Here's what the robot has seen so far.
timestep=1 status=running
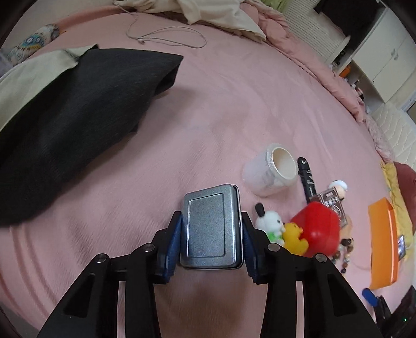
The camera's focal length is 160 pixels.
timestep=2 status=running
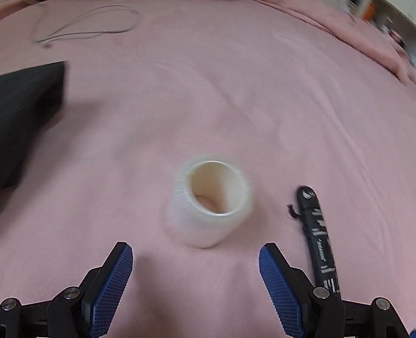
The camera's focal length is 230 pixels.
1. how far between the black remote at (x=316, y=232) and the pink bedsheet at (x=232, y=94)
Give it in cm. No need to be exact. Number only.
17
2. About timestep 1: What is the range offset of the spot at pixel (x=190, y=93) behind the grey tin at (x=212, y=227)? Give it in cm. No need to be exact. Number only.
11
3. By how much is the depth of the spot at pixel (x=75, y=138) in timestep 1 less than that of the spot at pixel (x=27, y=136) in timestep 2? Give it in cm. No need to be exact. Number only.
5
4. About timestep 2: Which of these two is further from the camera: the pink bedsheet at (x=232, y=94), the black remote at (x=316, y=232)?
pink bedsheet
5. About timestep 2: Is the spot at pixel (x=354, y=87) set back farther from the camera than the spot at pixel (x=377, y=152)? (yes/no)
yes
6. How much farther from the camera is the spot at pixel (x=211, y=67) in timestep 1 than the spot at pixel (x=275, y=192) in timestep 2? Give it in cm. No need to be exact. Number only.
9
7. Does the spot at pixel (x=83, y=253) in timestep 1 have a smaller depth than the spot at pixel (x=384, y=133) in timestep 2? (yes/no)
yes
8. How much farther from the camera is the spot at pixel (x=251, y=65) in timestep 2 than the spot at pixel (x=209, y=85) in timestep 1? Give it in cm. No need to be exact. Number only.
8
